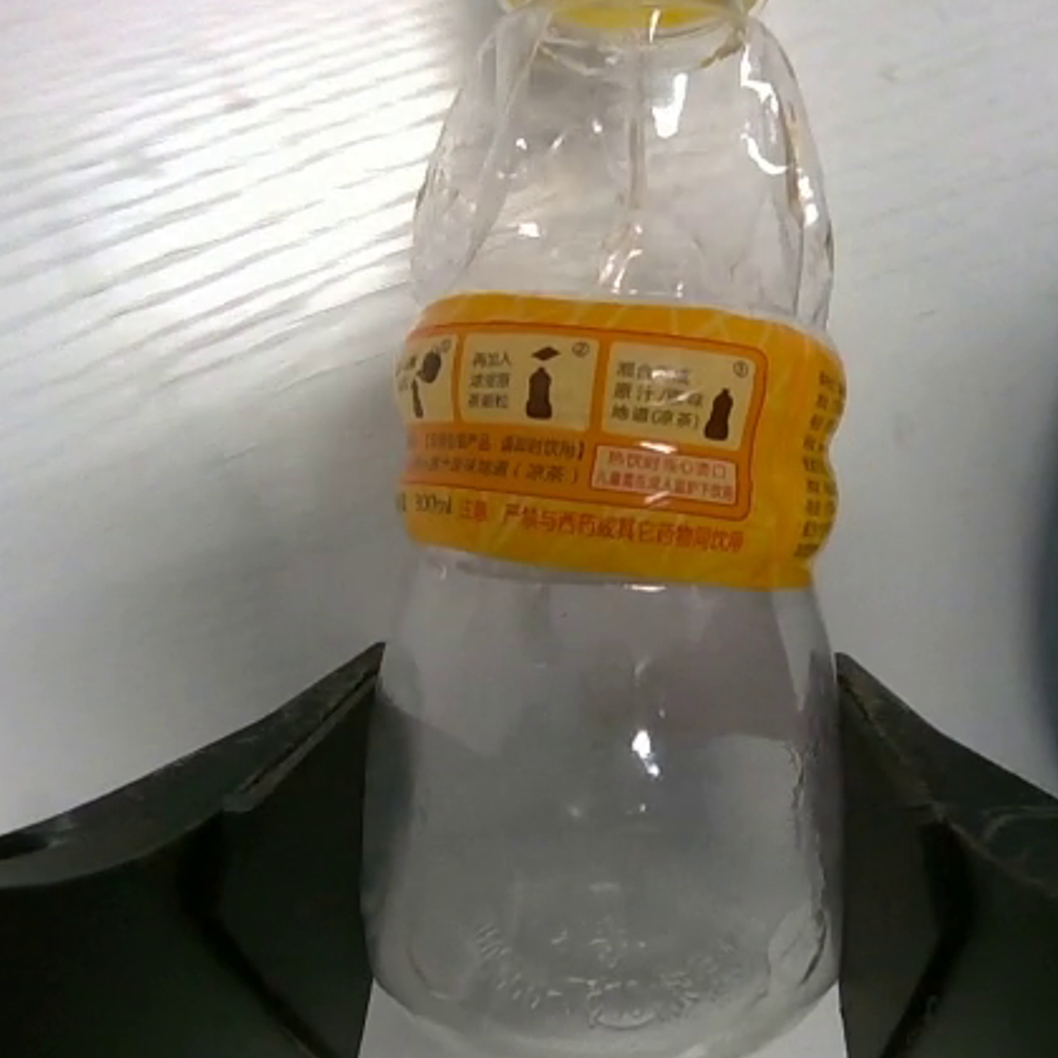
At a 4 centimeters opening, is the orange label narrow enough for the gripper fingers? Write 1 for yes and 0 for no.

1

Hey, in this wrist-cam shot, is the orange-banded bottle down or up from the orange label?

down

